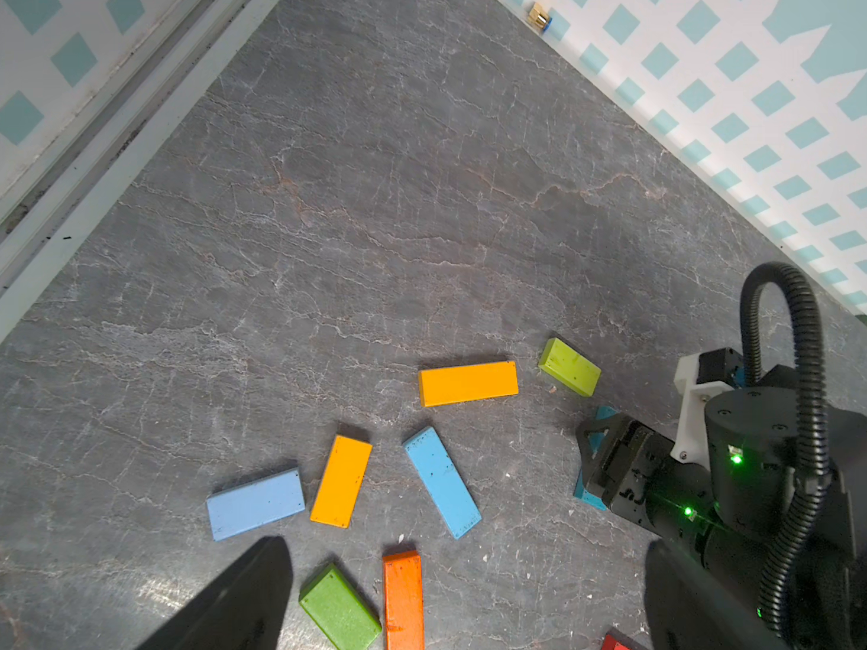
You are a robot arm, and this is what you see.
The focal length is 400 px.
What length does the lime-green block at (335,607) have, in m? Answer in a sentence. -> The length of the lime-green block at (335,607) is about 0.063 metres.
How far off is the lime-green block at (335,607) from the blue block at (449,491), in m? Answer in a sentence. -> The vector from the blue block at (449,491) to the lime-green block at (335,607) has a length of 0.113 metres.
